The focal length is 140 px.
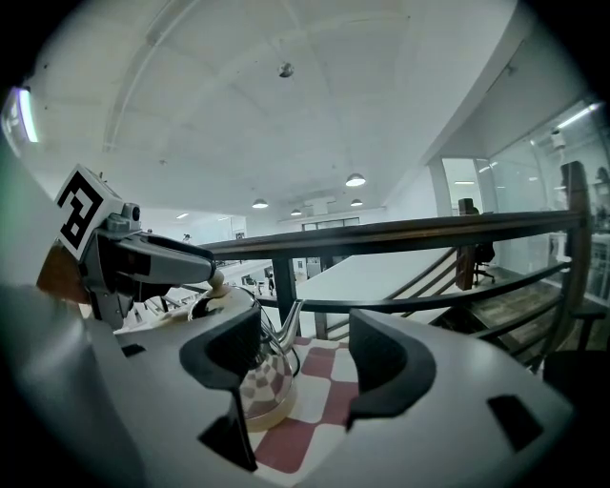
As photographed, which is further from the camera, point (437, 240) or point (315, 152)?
point (315, 152)

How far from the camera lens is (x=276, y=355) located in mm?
171

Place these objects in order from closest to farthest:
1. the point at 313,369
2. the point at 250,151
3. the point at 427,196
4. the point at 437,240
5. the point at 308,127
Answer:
1. the point at 313,369
2. the point at 437,240
3. the point at 427,196
4. the point at 308,127
5. the point at 250,151

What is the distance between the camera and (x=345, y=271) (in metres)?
1.850

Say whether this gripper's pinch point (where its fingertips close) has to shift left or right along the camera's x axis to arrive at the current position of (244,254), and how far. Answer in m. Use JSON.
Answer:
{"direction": "left", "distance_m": 0.211}

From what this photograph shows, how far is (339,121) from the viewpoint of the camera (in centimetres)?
260.2

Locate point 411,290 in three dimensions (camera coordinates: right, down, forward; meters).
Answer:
(1.323, 0.626, 1.516)

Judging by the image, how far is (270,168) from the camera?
4196 mm

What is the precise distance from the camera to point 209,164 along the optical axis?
342.0 cm

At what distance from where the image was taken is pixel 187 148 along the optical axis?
2600mm

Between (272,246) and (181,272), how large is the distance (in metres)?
0.321

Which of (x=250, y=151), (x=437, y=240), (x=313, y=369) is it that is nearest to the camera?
(x=313, y=369)

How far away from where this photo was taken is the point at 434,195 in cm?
210.0

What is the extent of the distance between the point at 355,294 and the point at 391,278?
0.515 meters

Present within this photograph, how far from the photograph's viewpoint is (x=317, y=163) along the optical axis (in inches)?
162.22

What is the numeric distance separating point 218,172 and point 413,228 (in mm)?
5158

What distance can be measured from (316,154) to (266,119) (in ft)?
5.616

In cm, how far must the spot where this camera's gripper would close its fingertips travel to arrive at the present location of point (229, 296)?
11.7

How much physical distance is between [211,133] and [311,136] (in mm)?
2376

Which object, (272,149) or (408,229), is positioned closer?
(408,229)

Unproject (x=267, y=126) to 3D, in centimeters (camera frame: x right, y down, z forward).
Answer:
(-86.1, -255.6, 266.3)

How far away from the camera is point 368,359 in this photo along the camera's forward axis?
0.075 metres

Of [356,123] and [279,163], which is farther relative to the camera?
[279,163]

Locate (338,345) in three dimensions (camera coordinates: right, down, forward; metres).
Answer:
(0.080, 0.256, 0.300)

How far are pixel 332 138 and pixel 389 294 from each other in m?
3.584

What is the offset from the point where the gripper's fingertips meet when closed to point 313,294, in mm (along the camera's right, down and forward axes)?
(108, 698, 1829)

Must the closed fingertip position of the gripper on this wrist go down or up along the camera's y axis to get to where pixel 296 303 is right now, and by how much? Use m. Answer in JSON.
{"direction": "down", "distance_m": 0.045}
